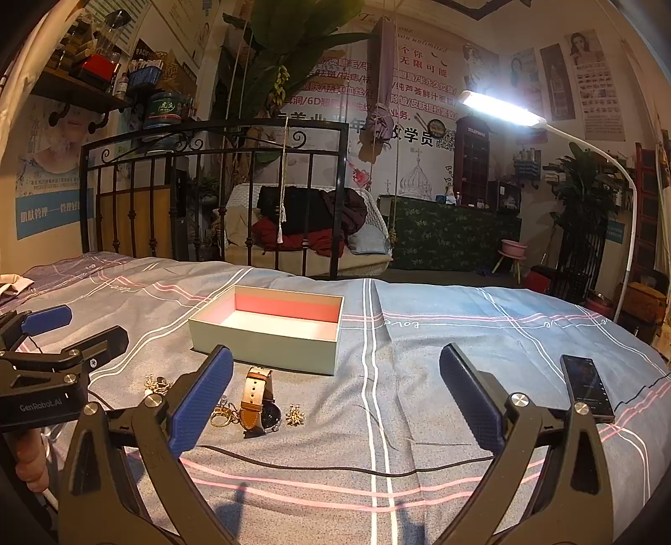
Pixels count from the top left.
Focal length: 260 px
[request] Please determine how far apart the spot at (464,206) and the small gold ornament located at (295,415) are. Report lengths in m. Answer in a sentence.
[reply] The direct distance between the spot at (464,206) and the small gold ornament located at (295,415) works out to 2.84 meters.
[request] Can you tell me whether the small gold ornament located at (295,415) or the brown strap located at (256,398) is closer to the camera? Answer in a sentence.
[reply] Between the small gold ornament located at (295,415) and the brown strap located at (256,398), the one that comes first in depth is the brown strap.
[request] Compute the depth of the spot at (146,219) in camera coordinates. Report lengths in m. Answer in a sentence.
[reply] Looking through the camera, the spot at (146,219) is about 0.87 meters away.
